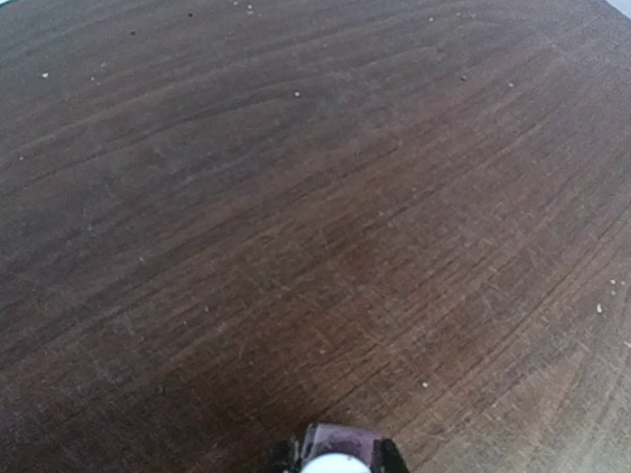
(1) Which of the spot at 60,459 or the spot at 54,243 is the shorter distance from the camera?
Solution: The spot at 60,459
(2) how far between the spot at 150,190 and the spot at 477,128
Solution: Roughly 179mm
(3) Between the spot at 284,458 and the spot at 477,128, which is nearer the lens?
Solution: The spot at 284,458
